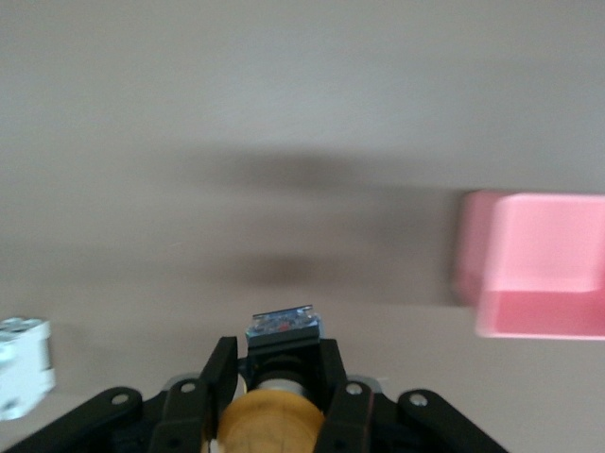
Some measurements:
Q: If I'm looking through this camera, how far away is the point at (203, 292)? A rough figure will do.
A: I'd say 0.34 m.
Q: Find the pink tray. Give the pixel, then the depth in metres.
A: (539, 274), 0.33 m
